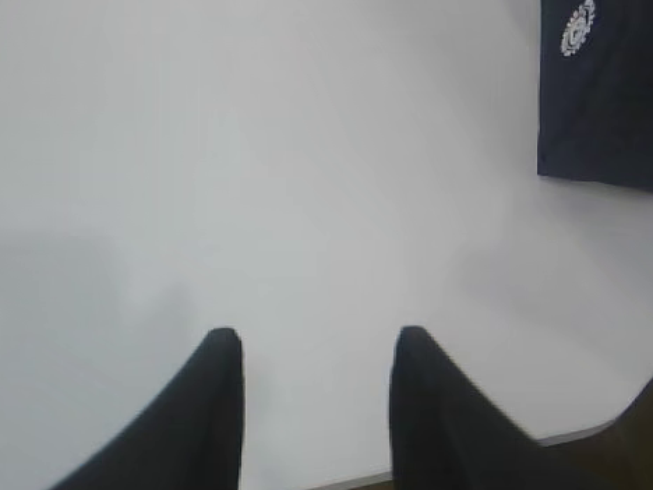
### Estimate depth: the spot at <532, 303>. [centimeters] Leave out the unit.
37.9

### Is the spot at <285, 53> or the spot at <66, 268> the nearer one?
spot at <66, 268>

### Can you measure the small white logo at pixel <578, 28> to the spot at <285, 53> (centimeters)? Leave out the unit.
21.2

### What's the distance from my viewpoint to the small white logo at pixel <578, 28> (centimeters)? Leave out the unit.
38.6

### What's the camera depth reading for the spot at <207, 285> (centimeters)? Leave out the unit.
39.6

